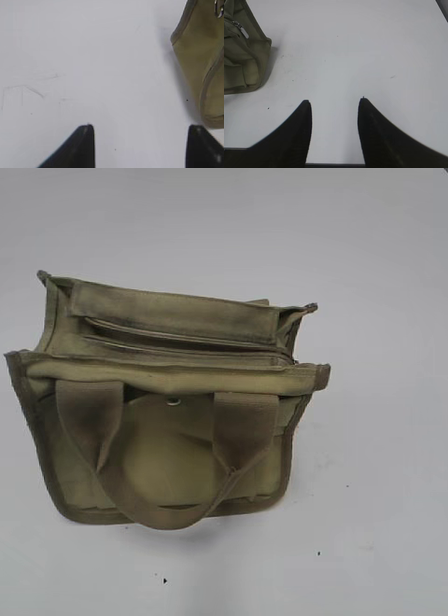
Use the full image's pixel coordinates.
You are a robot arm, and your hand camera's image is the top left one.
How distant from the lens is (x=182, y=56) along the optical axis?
43.4cm

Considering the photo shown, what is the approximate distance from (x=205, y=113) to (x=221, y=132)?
0.04m

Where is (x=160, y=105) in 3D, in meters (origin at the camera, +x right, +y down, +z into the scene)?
(0.065, 0.029, 0.414)

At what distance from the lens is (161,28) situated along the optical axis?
20.06 inches

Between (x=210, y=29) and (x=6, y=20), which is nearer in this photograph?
(x=210, y=29)

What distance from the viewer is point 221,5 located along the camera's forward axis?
0.31 metres

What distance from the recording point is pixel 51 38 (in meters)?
0.50

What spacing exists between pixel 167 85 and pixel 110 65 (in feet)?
0.30

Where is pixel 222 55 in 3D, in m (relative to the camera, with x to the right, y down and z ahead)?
(0.113, -0.029, 0.308)

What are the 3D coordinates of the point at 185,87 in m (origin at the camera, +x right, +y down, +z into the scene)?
(0.104, 0.005, 0.431)

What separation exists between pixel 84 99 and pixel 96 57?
79mm

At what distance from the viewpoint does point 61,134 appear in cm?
39.4

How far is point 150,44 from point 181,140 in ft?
0.56

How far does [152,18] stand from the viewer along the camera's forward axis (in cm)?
52.5

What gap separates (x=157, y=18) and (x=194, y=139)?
44.4 cm

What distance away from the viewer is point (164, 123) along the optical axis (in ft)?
1.30

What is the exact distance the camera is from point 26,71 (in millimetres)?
460

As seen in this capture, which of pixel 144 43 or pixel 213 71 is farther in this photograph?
pixel 144 43

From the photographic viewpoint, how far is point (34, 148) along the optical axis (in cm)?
38.4

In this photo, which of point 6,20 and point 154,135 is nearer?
point 154,135

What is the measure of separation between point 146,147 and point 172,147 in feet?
0.10
